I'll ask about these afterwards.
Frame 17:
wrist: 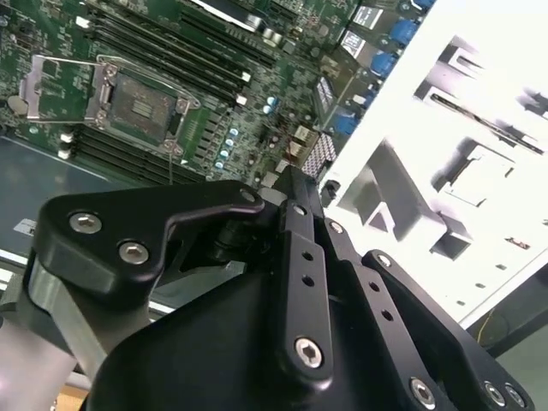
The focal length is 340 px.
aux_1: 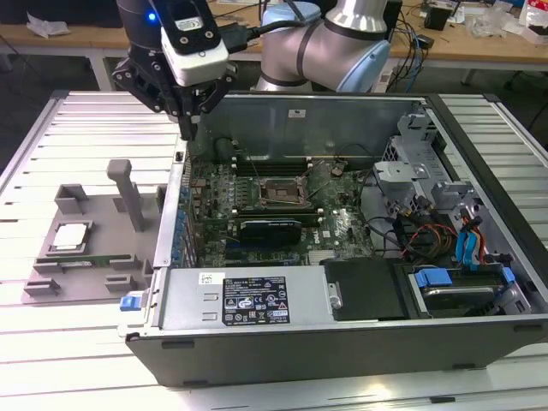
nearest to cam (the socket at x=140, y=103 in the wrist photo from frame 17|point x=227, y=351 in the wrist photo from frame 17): point x=227, y=351 in the wrist photo from frame 17
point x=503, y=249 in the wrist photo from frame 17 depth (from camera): 17.3 inches
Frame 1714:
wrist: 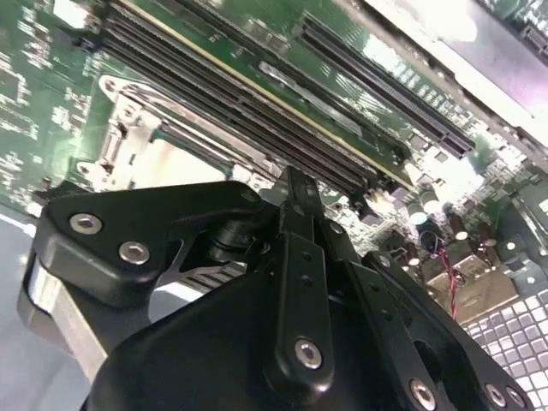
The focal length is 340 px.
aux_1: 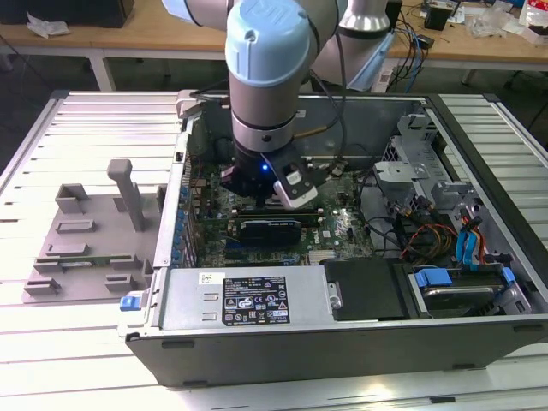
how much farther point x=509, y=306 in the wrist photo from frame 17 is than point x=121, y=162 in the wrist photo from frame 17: 49.9 inches
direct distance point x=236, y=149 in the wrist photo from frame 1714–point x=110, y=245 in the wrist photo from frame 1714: 4.2 inches
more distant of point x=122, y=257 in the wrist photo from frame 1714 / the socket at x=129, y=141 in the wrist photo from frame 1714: the socket at x=129, y=141 in the wrist photo from frame 1714
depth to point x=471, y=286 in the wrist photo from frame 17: 18.7 inches
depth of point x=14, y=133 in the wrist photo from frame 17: 14.1 inches
